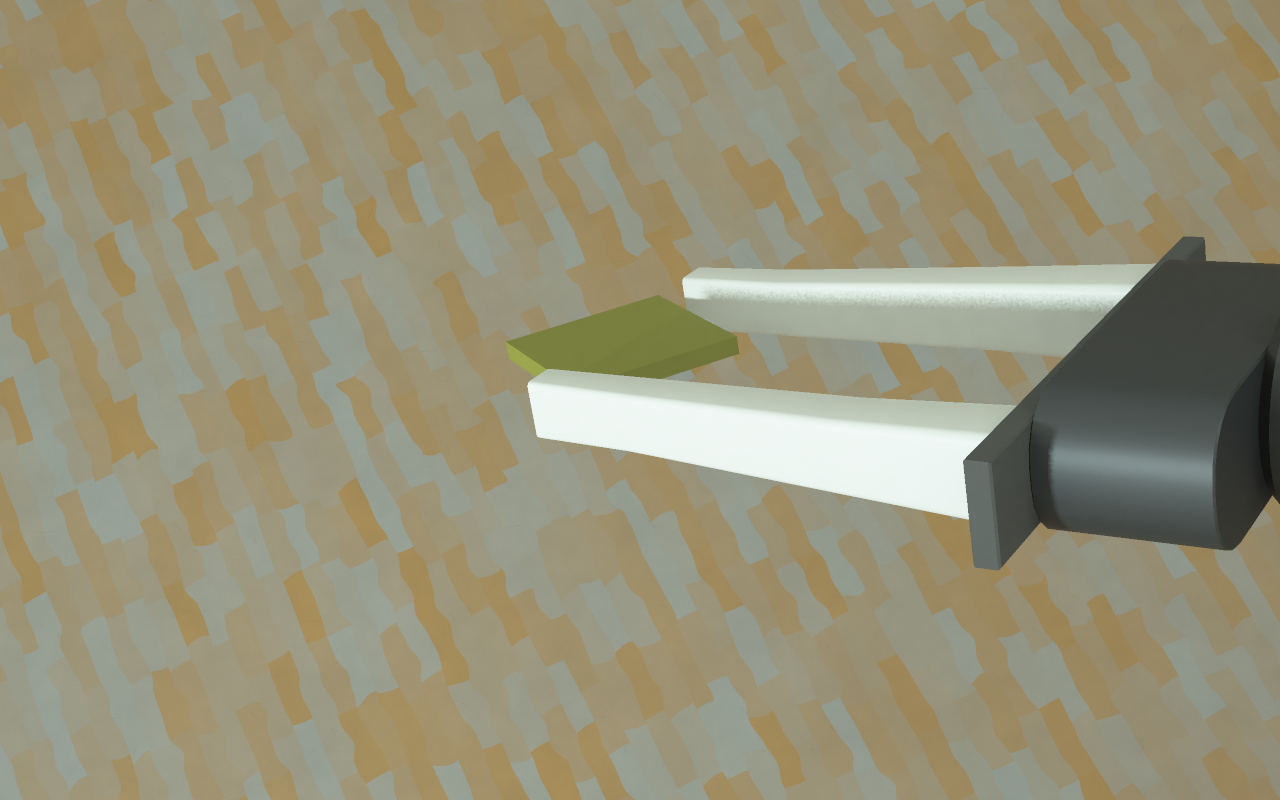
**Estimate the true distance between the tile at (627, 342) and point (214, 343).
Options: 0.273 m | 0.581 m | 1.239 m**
1.239 m

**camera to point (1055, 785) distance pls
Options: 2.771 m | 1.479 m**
1.479 m

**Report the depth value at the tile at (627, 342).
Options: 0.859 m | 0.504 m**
0.504 m

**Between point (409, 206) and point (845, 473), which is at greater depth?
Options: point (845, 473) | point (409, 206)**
point (409, 206)

